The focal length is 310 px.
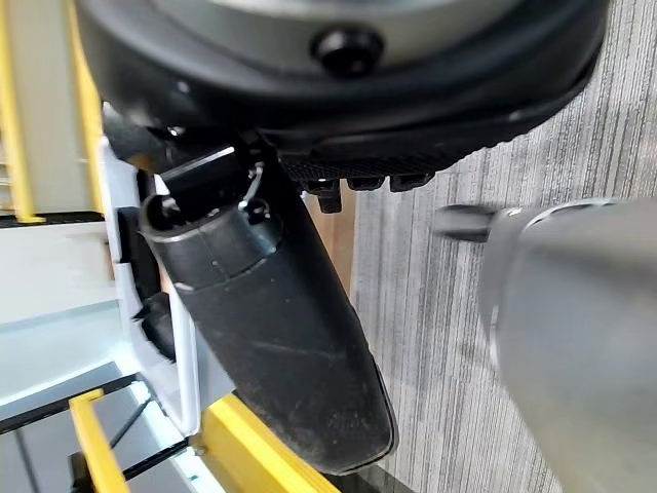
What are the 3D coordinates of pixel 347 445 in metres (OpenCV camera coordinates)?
(0.006, 0.056, 0.092)

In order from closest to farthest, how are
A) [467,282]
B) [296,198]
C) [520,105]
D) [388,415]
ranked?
[520,105] < [296,198] < [388,415] < [467,282]

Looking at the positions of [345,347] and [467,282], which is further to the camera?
[467,282]

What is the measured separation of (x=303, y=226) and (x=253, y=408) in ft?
0.17

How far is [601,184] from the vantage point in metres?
0.47

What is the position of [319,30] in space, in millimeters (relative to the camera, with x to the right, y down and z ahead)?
(-1, -31, 43)

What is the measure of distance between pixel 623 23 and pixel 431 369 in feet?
2.25

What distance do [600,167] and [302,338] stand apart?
1.931 ft

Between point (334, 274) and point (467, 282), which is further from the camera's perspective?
point (467, 282)

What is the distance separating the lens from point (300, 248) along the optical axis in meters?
0.07

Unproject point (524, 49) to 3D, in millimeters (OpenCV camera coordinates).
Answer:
(28, -29, 44)

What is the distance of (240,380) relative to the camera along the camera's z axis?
8.0 cm

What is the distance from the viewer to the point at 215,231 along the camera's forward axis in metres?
0.06

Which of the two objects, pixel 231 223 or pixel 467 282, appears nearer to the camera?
pixel 231 223

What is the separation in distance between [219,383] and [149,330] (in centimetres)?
28.5

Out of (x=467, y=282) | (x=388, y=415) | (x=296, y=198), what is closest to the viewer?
(x=296, y=198)

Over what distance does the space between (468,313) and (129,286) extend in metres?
0.80

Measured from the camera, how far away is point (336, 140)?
6.0 cm

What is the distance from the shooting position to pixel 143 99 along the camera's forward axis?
5.2cm

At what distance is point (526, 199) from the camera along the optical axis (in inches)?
20.90

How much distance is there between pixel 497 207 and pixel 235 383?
596 mm

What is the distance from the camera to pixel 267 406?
0.08 metres

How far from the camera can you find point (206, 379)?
559mm
